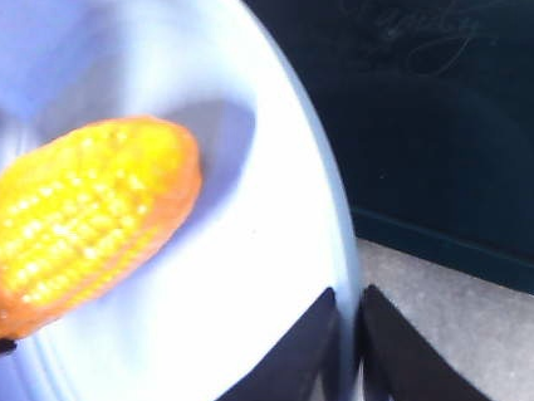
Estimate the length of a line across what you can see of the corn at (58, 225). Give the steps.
Actual span ≈ 4.9 cm
Opposite edges: (22, 158), (97, 295)
Apparent span = √((97 - 22)² + (295 - 158)²) = 156 px
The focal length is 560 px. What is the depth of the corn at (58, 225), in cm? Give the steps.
Depth = focal length × actual span / apparent span = 560 × 4.9 / 156 = 17.6 cm
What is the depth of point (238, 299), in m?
0.159
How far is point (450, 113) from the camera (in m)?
0.207
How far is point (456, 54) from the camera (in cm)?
20.7
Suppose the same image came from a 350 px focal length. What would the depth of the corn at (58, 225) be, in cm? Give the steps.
Depth = focal length × actual span / apparent span = 350 × 4.9 / 156 = 11.0 cm
